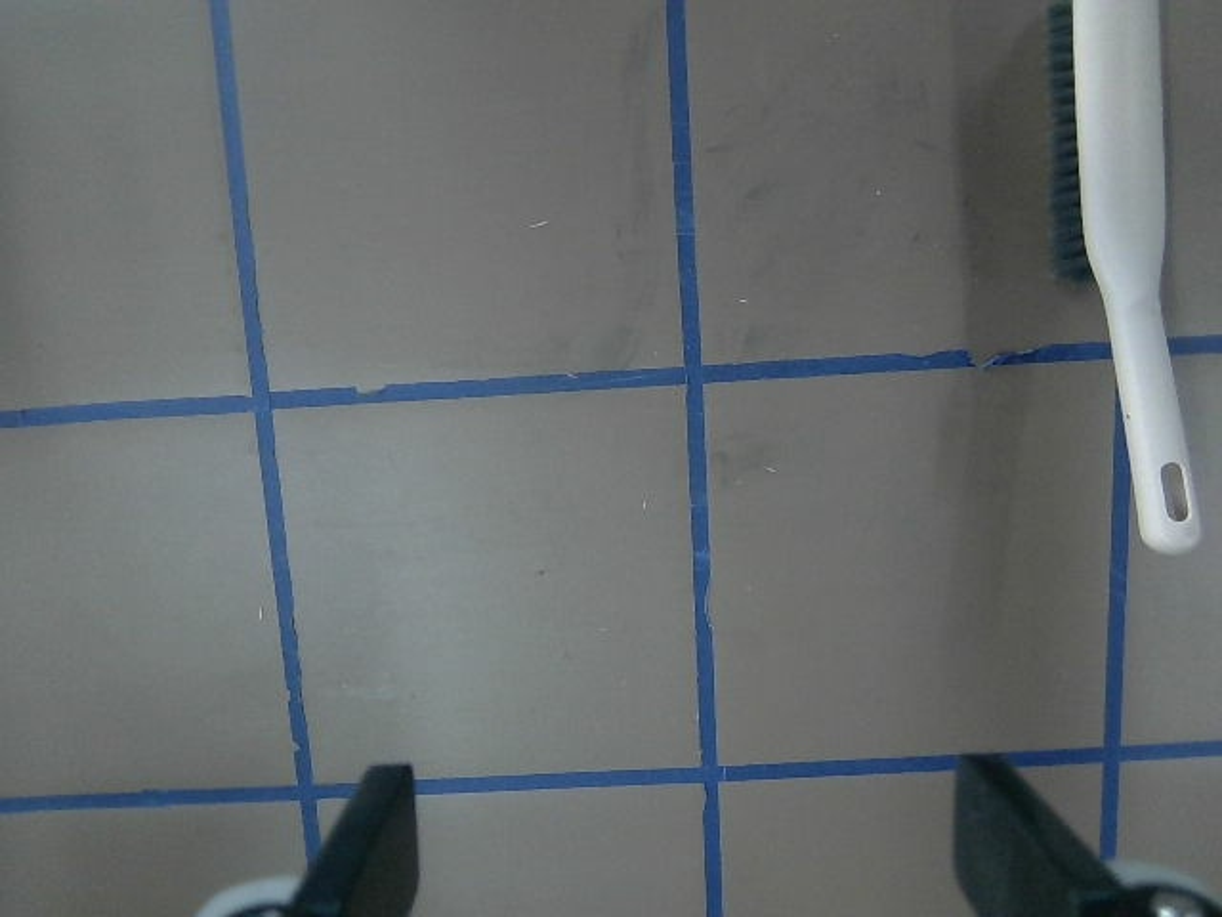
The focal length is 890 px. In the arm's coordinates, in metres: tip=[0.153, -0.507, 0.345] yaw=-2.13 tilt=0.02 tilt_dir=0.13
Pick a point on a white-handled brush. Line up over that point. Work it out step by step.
White-handled brush: pixel (1110, 182)
Spot straight below the gripper: (650, 510)
Gap right in the picture ~ 0.221 m
Gap up in the picture ~ 0.163 m
Picture right, in the arm's axes = (cos(yaw), sin(yaw)) = (cos(-2.13), sin(-2.13)) = (-0.531, -0.848)
Picture up, in the arm's axes = (-sin(yaw), cos(yaw)) = (0.848, -0.531)
Move = gap right * picture right + gap up * picture up = 0.221 * (-0.531, -0.848) + 0.163 * (0.848, -0.531) = (0.021, -0.274) m
New position = tip + move = (0.153, -0.507) + (0.021, -0.274) = (0.174, -0.781) m
Length of the move = sqrt(0.021**2 + (-0.274)**2) = 0.275 m
Lined up before the move (within 0.02 m)? 0.275 >= 0.02, so no
